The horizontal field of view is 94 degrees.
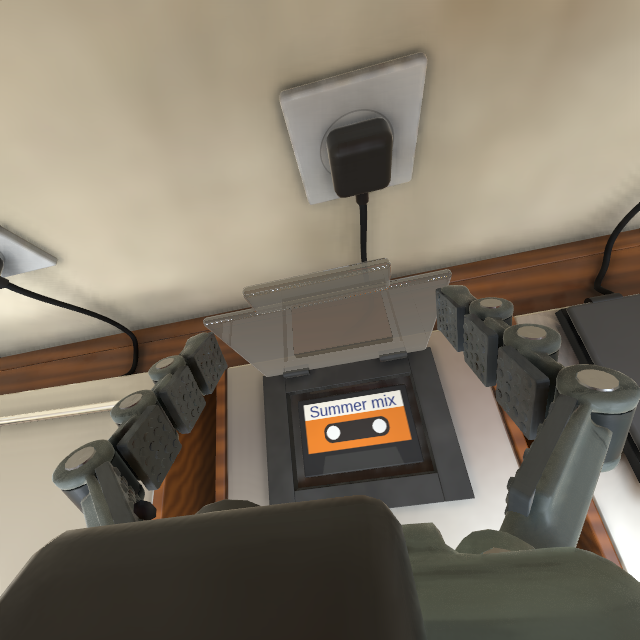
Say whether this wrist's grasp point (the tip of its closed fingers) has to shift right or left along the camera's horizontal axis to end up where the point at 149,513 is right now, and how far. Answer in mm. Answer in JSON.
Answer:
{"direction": "left", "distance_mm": 18}

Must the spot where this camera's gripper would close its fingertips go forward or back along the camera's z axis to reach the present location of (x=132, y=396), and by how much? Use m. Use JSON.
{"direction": "back", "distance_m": 0.040}

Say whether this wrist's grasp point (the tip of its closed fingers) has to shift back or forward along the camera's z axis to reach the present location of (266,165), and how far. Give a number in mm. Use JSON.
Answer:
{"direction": "forward", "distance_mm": 63}

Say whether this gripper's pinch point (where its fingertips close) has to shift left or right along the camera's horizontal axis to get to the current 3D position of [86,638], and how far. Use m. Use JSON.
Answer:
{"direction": "left", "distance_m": 0.017}

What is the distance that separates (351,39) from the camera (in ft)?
0.502

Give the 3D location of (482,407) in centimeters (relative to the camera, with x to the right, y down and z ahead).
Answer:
(14.1, 7.6, 25.4)

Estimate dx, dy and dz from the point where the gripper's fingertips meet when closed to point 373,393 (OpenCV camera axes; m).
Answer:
(0.046, 0.060, 0.114)

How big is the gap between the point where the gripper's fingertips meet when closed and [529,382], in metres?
0.090

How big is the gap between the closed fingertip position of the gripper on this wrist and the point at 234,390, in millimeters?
187

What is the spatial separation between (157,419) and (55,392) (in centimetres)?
27.8

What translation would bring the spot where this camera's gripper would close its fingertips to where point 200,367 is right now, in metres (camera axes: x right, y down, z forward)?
(-0.057, 0.016, -0.014)

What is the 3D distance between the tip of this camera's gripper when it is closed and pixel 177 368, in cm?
6.9

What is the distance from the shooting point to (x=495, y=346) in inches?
3.90

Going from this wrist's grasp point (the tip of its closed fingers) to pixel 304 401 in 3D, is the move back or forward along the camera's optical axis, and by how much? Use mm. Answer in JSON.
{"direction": "forward", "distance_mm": 123}

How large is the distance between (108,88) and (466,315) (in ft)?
0.706

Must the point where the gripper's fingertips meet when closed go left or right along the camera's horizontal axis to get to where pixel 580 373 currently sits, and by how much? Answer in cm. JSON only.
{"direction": "right", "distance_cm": 6.3}

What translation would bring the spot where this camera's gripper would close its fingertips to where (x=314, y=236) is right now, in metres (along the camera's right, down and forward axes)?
(-0.008, -0.088, 0.141)

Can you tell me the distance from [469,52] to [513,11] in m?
0.022

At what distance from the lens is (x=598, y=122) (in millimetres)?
216

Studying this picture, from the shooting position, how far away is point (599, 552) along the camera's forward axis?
0.681 feet
